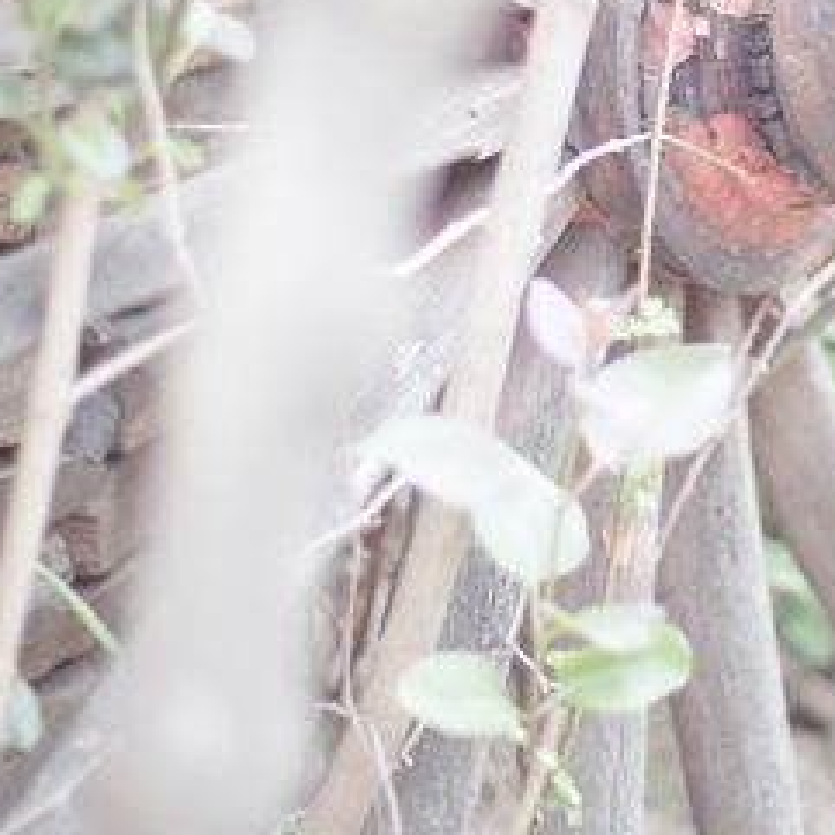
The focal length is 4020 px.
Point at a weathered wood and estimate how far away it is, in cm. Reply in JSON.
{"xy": [732, 653], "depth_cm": 191.2}
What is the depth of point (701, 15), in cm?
173.9
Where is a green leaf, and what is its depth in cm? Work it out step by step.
Location: (486, 493)
Edge pixels: (386, 424), (583, 559)
Span in the image = √((583 − 386)² + (559 − 424)²) = 239 px
True span ≈ 8.3 cm
Distance = focal length × true span / span in the image = 4020 × 8.3 / 239 = 139.6 cm
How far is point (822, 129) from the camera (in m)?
1.72
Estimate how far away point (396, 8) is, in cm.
112.2
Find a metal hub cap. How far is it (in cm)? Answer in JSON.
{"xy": [815, 46], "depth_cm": 170.6}
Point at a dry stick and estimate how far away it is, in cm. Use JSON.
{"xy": [559, 77], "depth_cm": 147.2}
